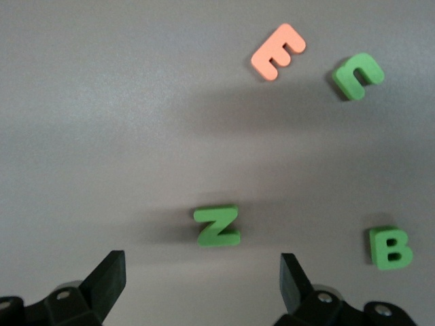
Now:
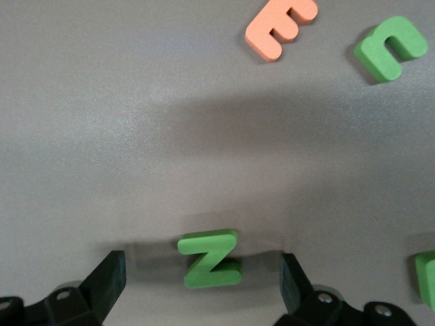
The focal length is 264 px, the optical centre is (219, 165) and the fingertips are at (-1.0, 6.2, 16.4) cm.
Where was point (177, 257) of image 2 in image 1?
[191, 221]
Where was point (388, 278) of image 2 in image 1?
[349, 245]
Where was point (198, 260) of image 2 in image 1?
[208, 226]
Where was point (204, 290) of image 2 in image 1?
[213, 248]
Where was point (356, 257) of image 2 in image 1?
[326, 229]
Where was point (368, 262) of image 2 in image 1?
[334, 233]
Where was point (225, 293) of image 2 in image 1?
[227, 251]
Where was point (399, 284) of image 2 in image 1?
[357, 251]
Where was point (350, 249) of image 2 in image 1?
[322, 223]
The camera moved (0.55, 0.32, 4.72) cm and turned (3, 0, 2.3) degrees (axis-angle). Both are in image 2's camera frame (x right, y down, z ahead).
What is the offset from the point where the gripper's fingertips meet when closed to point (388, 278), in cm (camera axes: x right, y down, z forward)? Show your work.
Match in image 1: (349, 245)
Lens distortion: small
Without the rotation = (349, 245) rotated by (-3, 0, -2.3) degrees = (355, 255)
Disparity in x = 355 − 388 = -33 px
Pixels from centre = 355 − 219 = 136 px
Depth = (focal length × move right − pixels from centre × move ahead) ÷ disparity = (264 × 0.55 − 136 × 4.72) ÷ (-33) = (145.2 − 641.92) ÷ (-33) = -496.72 ÷ (-33) = 15.1 cm
Right of the camera = (x − centre x) × depth ÷ focal length = (388 − 219) × 15.1 ÷ 264 = 9.7 cm
Down from the camera = (y − centre y) × depth ÷ focal length = (278 − 165) × 15.1 ÷ 264 = 6.5 cm
Offset = (right, down, depth) − fingertips = (9.7, 6.5, 15.1) − (-1.0, 6.2, 16.4) = (10.7, 0.3, -1.3) cm
Between the fingers? no
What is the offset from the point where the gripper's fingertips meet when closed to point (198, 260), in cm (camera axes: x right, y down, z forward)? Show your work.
Match in image 1: (208, 226)
Lens distortion: small
Without the rotation = (208, 226) rotated by (-3, 0, -2.3) degrees = (211, 241)
Disparity in y = 241 − 260 = -19 px
Pixels from centre = 241 − 165 = 76 px
Depth = (focal length × move down − pixels from centre × move ahead) ÷ disparity = (264 × 0.32 − 76 × 4.72) ÷ (-19) = (84.48 − 358.72) ÷ (-19) = -274.24 ÷ (-19) = 14.4 cm
Right of the camera = (x − centre x) × depth ÷ focal length = (198 − 219) × 14.4 ÷ 264 = -1.1 cm
Down from the camera = (y − centre y) × depth ÷ focal length = (260 − 165) × 14.4 ÷ 264 = 5.2 cm
Offset = (right, down, depth) − fingertips = (-1.1, 5.2, 14.4) − (-1.0, 6.2, 16.4) = (-0.1, -1.0, -2.0) cm
Between the fingers? maybe
